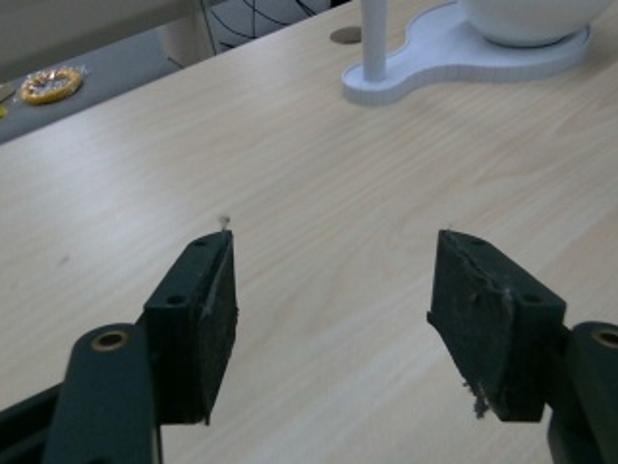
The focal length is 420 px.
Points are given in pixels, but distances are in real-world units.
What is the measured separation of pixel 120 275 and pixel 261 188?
121mm

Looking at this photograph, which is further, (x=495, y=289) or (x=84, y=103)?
(x=84, y=103)

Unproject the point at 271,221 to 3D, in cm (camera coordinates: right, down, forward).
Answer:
(-2.7, -0.8, 30.4)

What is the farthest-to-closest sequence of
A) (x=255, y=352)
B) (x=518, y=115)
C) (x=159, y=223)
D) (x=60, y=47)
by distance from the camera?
(x=60, y=47) > (x=518, y=115) > (x=159, y=223) > (x=255, y=352)

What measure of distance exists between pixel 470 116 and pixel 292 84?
18.4 centimetres

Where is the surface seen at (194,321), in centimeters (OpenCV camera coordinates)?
(-2.0, 1.6, 7.2)

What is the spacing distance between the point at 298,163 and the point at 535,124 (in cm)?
20.0

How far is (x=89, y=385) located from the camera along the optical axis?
5.8 centimetres

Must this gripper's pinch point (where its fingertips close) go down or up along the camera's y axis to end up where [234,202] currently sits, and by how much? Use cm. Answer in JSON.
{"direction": "up", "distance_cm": 3.1}

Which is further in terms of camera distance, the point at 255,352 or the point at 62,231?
the point at 62,231

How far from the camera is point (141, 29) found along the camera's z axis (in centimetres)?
133.4

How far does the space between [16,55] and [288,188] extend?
1288 mm

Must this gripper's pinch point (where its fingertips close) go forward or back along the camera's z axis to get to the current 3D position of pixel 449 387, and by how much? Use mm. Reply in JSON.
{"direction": "forward", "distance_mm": 93}

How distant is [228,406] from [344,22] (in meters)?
0.50

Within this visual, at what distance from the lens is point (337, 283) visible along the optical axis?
10.20 inches

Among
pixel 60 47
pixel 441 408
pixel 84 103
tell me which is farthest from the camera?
pixel 84 103

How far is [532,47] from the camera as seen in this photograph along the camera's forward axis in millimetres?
393

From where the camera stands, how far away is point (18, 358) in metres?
0.25

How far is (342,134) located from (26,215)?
0.901 ft

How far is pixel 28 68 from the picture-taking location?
122.1 cm

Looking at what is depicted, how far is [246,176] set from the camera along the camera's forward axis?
0.34 m

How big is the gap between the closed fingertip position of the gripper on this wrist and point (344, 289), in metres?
0.14

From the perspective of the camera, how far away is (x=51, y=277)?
29.0 centimetres

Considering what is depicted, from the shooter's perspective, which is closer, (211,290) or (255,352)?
(211,290)

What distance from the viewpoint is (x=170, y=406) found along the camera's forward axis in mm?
75

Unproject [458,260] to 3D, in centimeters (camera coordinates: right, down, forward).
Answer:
(3.2, 0.6, 9.1)

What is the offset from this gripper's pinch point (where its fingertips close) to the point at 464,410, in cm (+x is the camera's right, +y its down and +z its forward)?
(6.6, 7.7, 8.5)
